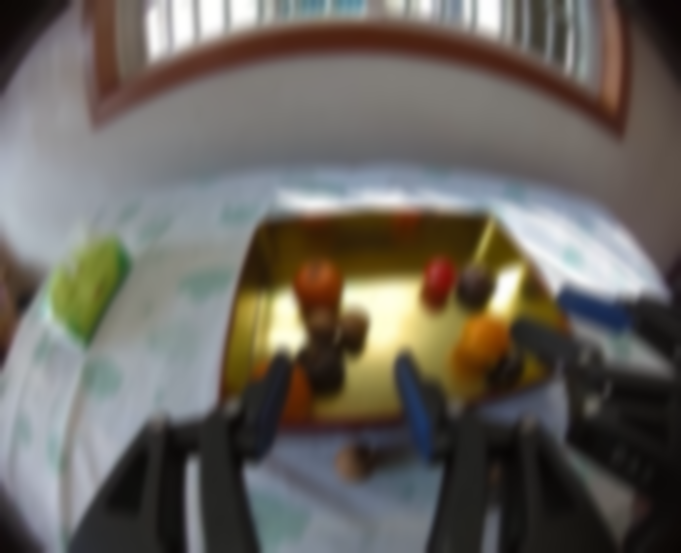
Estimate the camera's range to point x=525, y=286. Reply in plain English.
Along the camera's viewing axis, point x=525, y=286 is 19.3cm out.
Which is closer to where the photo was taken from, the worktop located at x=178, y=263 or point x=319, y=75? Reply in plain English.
For the worktop located at x=178, y=263 versus point x=319, y=75, closer to the camera is the worktop located at x=178, y=263.
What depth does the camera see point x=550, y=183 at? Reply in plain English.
Point x=550, y=183 sits 50.9cm from the camera.
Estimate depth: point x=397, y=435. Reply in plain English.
Seen from the camera, point x=397, y=435 lies at a depth of 14.7cm.
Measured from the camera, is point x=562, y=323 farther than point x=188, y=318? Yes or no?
no
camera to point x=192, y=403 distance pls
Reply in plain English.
In this image, the depth of point x=192, y=403 is roughly 15.8cm.
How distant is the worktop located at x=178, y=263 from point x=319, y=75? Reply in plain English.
Straight-line distance, point x=319, y=75 to the worktop located at x=178, y=263: 43.6cm.
